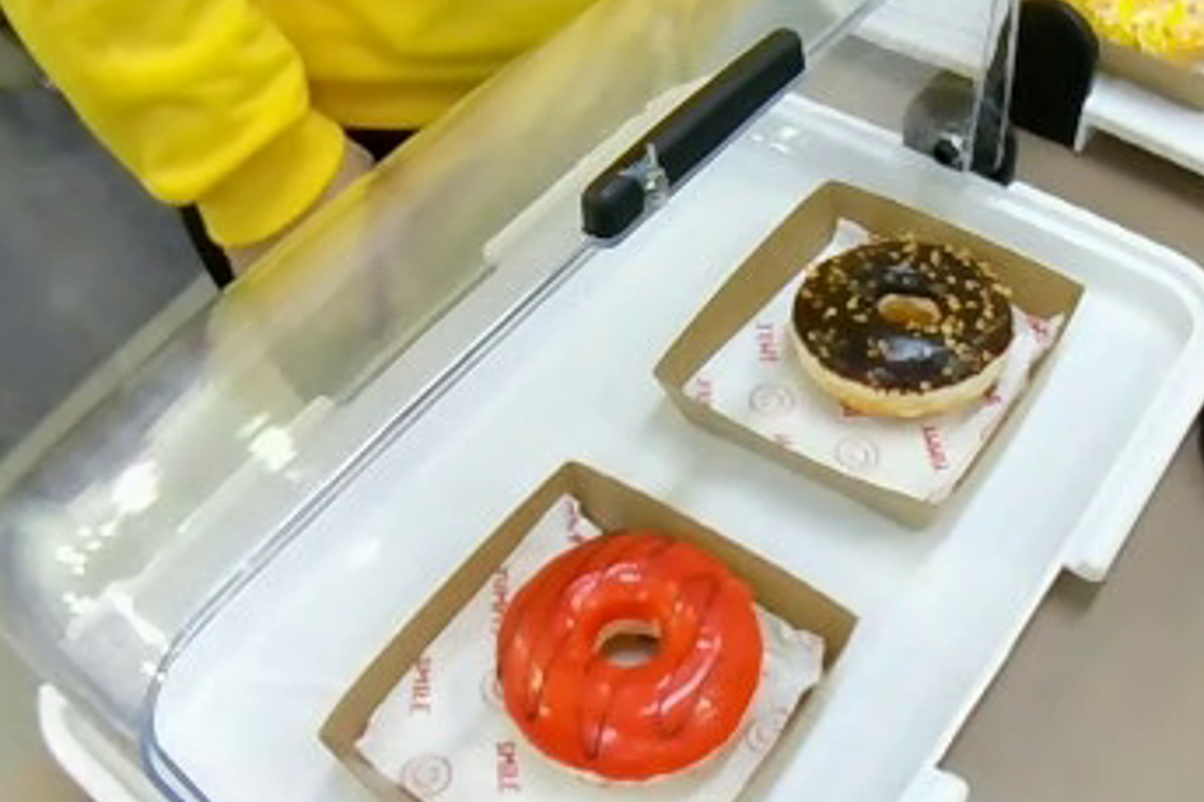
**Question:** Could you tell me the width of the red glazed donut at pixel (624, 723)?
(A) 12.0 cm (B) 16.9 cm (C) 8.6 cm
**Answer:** (C)

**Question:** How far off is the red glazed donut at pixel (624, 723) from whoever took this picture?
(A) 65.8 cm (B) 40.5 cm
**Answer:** (B)

